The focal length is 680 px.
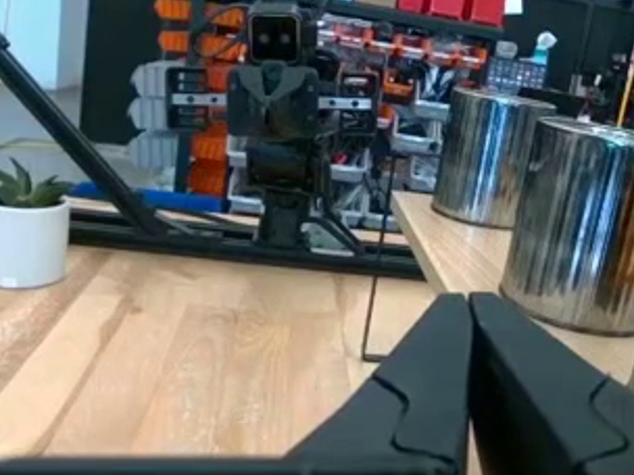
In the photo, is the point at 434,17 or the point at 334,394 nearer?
the point at 334,394

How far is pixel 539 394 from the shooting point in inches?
2.72

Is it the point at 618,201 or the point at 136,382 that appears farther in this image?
the point at 136,382

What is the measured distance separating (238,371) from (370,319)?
165mm

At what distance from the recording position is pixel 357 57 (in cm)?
230.9

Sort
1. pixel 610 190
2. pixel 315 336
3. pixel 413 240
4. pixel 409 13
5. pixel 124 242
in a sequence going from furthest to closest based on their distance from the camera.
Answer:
pixel 409 13 → pixel 124 242 → pixel 315 336 → pixel 413 240 → pixel 610 190

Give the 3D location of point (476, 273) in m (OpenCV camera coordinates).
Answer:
(0.086, 0.020, 0.357)

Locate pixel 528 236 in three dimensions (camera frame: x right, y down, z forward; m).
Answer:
(0.100, 0.000, 0.310)

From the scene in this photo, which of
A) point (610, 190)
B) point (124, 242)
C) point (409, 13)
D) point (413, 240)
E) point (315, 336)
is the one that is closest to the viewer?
point (610, 190)

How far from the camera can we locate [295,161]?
73.4cm

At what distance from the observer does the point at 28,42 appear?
4953mm

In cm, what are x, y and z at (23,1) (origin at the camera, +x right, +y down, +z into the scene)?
(-200.8, -164.4, 484.5)

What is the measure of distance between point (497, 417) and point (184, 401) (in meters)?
0.428

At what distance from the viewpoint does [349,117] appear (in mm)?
618

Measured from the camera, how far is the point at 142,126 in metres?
2.867

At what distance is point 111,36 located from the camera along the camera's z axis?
165.27 inches

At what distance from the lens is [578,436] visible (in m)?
0.060

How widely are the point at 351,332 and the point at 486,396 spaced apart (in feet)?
1.782

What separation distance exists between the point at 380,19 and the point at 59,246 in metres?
1.848

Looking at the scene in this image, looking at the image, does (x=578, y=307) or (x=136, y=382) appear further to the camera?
(x=136, y=382)

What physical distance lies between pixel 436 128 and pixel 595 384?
2.320 m

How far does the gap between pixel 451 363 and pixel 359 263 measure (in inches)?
27.47

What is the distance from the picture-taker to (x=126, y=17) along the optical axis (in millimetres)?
4157
